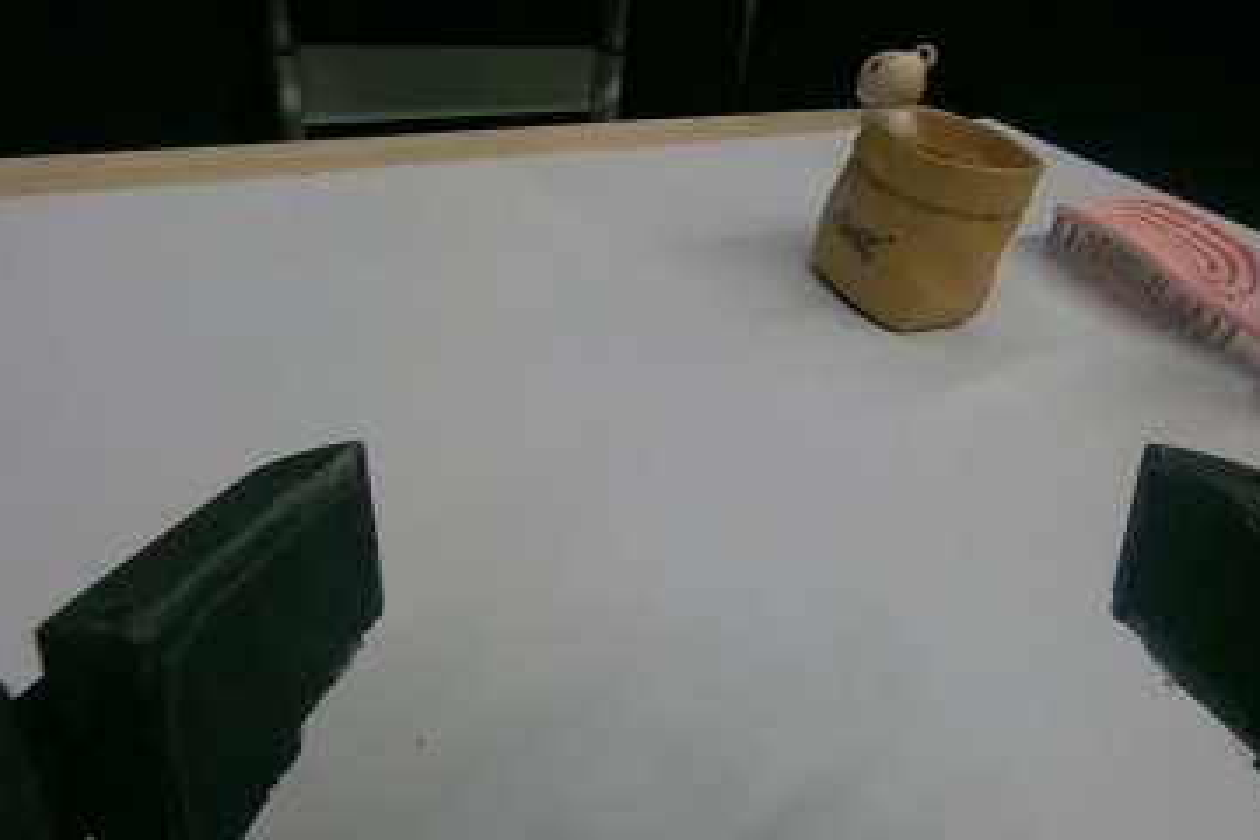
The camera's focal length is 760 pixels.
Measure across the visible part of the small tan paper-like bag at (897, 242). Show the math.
Physical size ≈ 10.3 cm
Endpoints: (865, 317), (955, 112)
Apparent size = √((955 − 865)² + (317 − 112)²) = 224 px
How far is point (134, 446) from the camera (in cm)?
21.4
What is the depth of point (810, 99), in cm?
169.6
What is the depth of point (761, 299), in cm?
34.3
